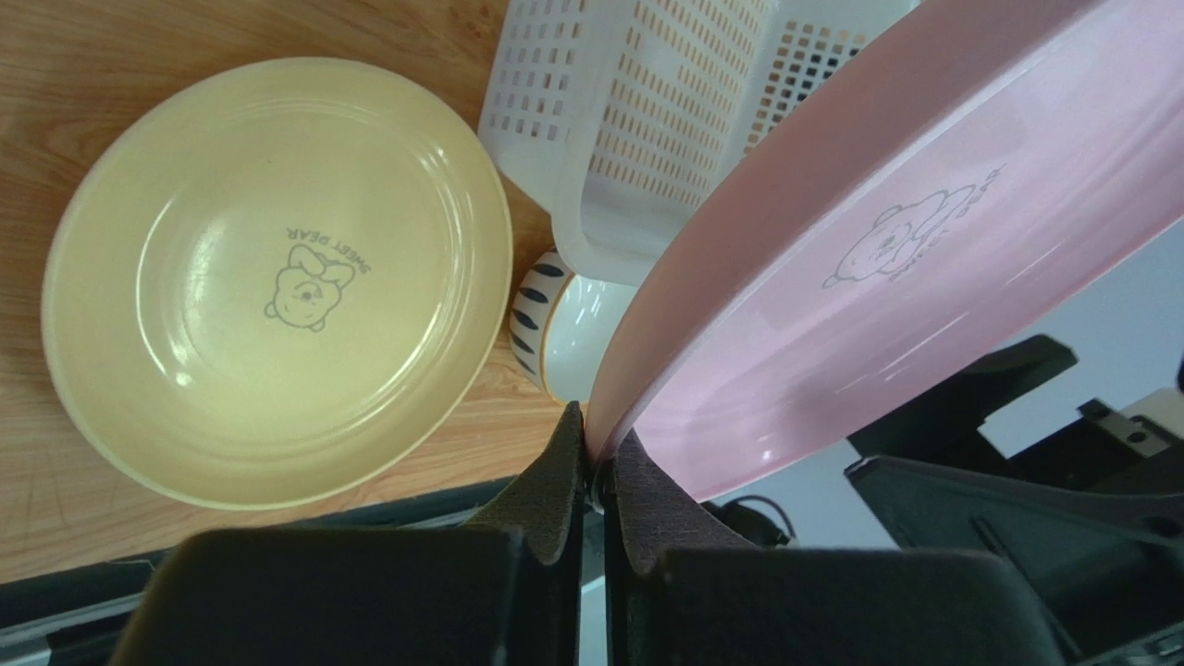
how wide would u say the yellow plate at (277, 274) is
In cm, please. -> 18.9 centimetres
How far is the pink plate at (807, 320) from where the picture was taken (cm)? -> 18.1 centimetres
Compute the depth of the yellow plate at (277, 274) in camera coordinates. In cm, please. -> 26.1 centimetres
